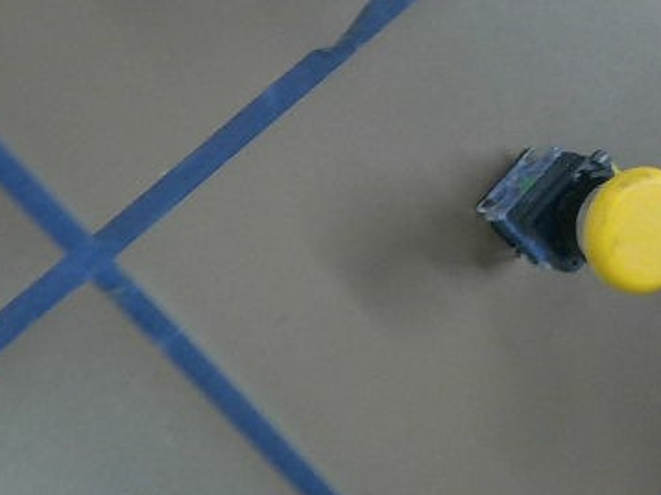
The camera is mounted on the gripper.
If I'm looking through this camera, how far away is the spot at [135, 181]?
approximately 28.5 cm
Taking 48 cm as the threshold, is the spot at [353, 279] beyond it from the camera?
no
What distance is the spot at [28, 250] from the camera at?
approximately 28.0 cm
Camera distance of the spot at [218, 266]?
approximately 29.7 cm
